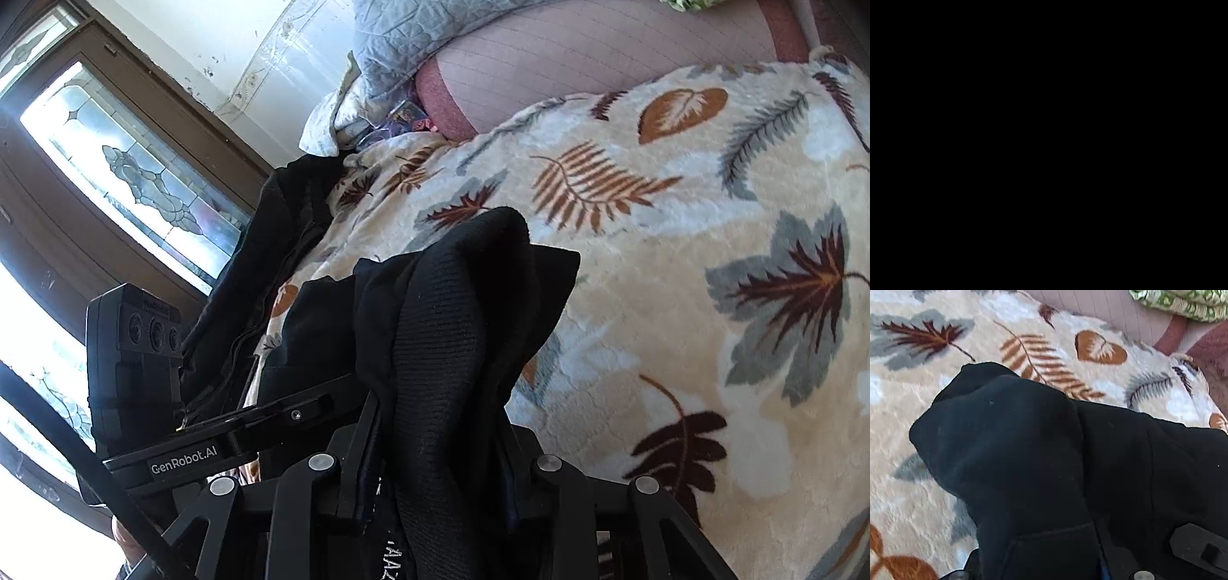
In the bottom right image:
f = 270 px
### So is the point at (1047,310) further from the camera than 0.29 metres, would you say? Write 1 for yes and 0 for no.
1

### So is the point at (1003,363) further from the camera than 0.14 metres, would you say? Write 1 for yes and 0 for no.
1

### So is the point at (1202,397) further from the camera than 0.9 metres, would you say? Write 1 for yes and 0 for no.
0

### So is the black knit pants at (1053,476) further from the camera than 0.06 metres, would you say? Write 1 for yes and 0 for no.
1

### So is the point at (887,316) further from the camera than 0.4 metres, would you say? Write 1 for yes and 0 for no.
0

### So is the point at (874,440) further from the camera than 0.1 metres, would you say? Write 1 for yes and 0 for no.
1

